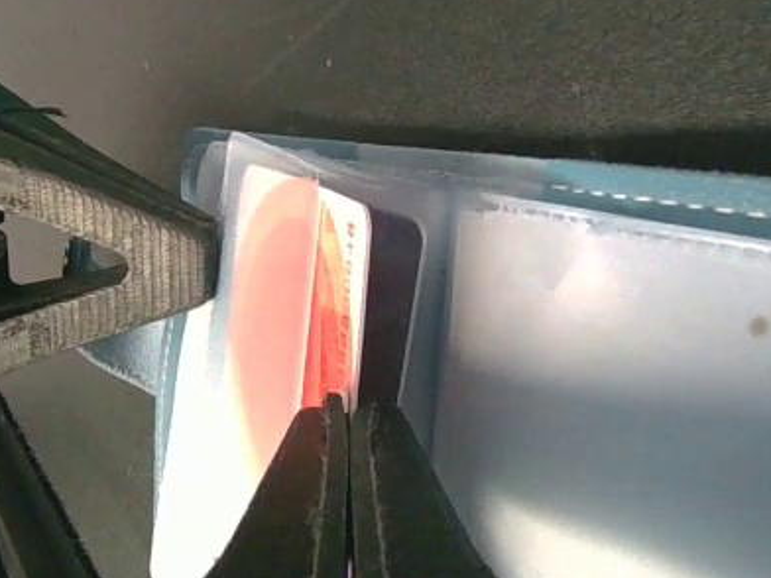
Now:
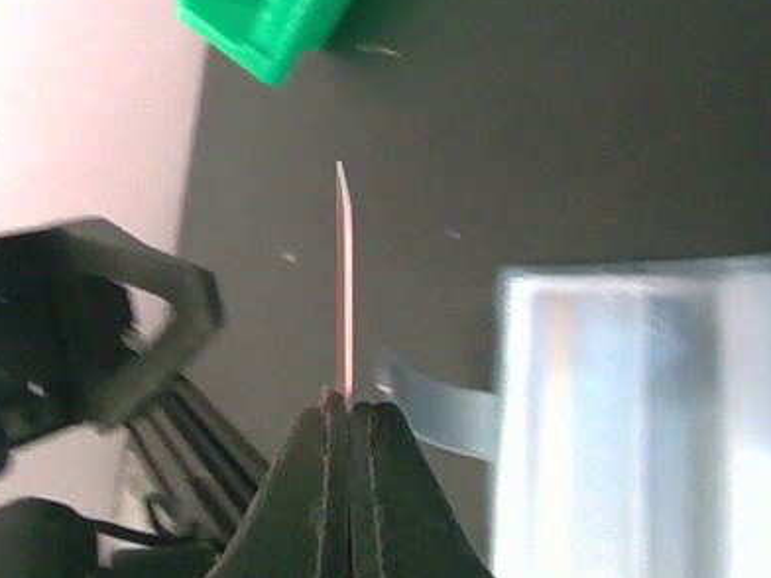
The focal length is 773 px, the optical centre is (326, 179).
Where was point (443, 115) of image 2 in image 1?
out of view
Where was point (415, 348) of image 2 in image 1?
hidden
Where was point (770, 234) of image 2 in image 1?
[559, 110]
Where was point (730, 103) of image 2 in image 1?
out of view
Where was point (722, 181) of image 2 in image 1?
[497, 6]
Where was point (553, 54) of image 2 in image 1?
out of view
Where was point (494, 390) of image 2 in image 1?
hidden
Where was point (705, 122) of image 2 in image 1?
out of view
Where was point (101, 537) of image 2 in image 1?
out of view
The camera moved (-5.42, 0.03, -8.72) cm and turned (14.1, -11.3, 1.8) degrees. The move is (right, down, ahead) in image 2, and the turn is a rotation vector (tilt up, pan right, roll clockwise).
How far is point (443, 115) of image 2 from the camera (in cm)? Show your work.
Same point in image 1: out of view, so can't triangulate
Estimated depth ≈ 30.9 cm
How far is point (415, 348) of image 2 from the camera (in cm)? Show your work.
Same point in image 1: hidden, so can't triangulate
Estimated depth ≈ 30.2 cm
